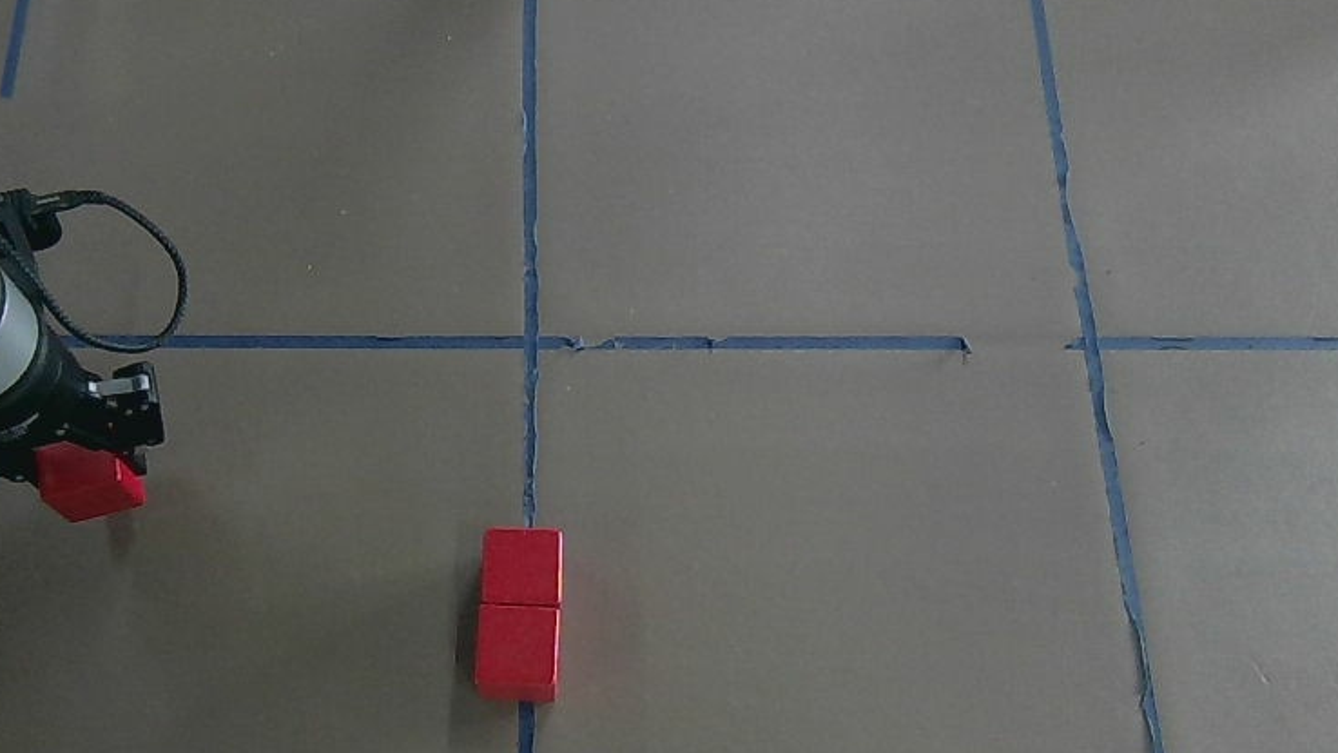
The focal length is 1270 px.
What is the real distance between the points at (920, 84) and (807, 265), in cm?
18.8
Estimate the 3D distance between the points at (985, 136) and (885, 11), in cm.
13.3
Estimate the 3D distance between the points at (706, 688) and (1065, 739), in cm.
22.7
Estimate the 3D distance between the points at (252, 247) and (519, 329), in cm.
20.7
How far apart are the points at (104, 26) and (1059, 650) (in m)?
0.838
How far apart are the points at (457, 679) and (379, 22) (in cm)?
52.4
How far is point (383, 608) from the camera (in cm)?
82.8
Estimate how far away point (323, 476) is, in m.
0.862
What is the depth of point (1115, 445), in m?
0.870
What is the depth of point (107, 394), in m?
0.726
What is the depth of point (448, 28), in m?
0.991
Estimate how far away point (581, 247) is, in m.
0.929
